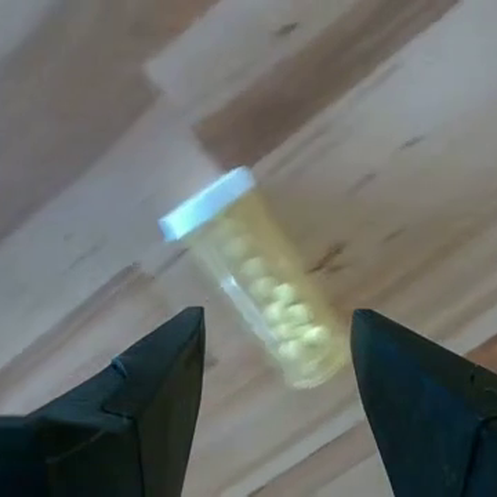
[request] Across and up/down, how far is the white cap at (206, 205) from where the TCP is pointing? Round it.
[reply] The end effector points straight at the white cap at (206, 205) after shifting 0.02 m left and 0.02 m up.
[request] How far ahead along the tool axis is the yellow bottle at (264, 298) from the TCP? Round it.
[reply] Only counting the approach direction, the yellow bottle at (264, 298) is forward of the fingertip plane by 0.04 m.
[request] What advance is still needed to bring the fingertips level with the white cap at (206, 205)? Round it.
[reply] Along the gripper's pointing direction, the white cap at (206, 205) lies ahead of the fingertips by 0.04 m.
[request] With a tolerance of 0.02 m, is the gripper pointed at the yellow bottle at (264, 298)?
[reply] Yes
